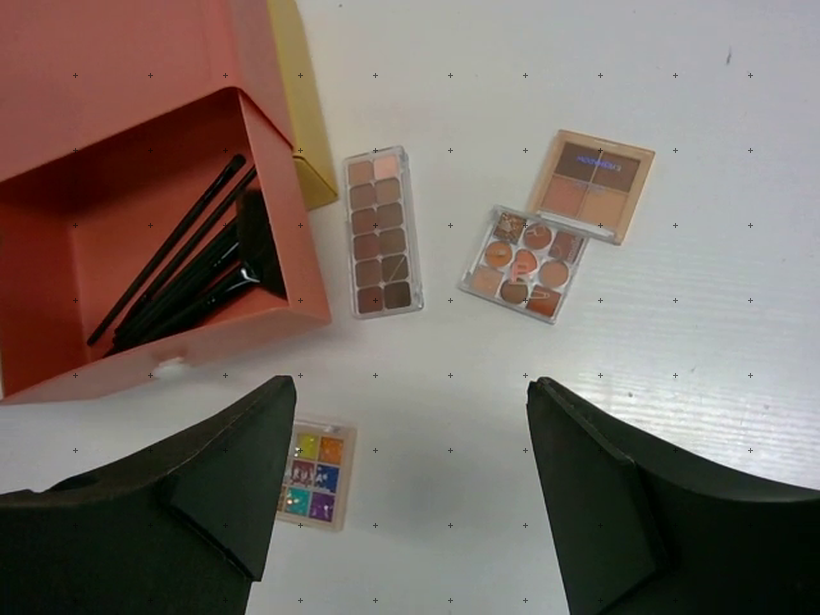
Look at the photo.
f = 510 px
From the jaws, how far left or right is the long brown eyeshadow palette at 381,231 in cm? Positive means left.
2.4
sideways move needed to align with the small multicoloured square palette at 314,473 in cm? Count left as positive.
7.1
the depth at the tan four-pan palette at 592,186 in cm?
35.1
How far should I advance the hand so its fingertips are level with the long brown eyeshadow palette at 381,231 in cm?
21.7
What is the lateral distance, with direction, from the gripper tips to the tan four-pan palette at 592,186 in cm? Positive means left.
-12.6
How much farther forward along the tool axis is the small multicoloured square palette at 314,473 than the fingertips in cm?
6.8
